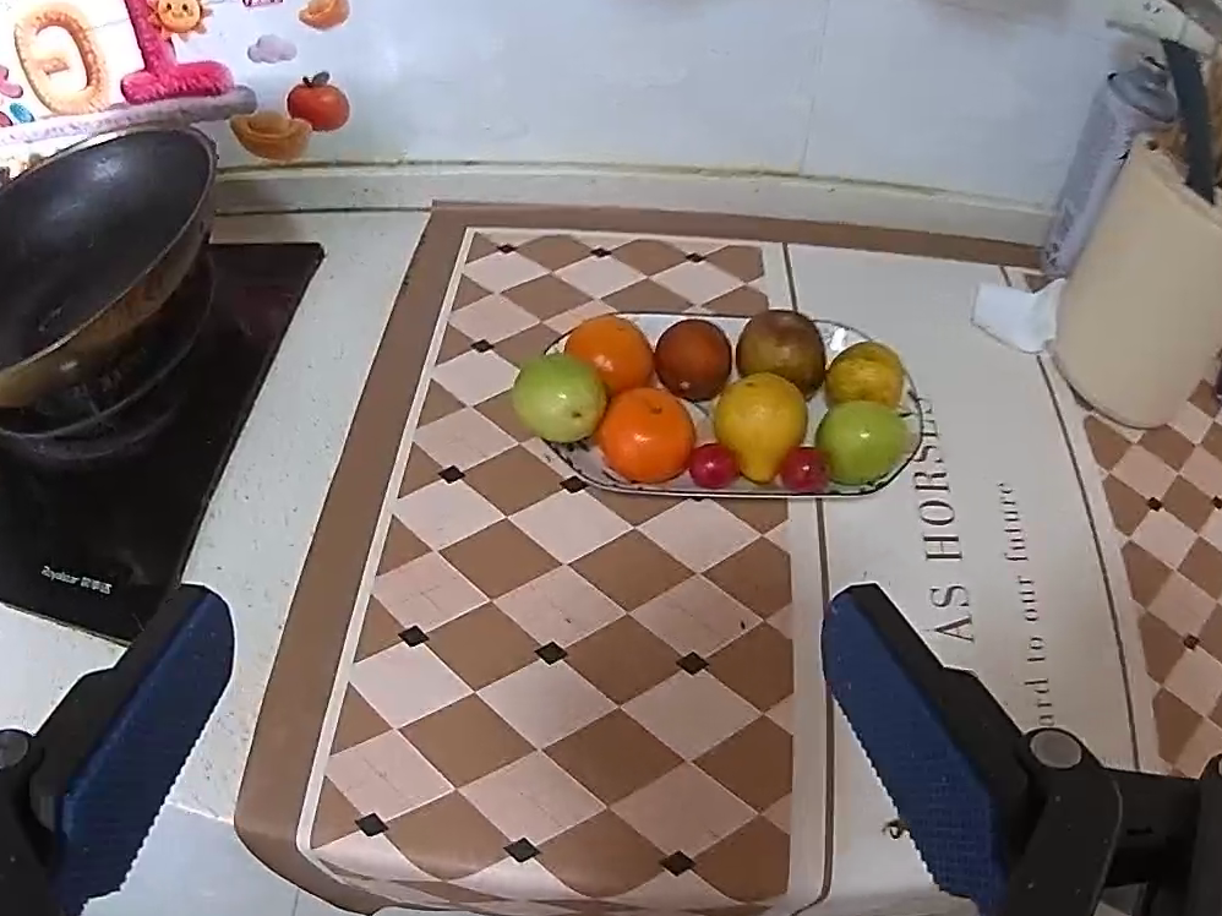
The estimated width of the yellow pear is 58 mm.
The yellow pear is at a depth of 444 mm.
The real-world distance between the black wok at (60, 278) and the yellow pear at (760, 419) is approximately 591 mm.
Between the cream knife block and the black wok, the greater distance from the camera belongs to the black wok.
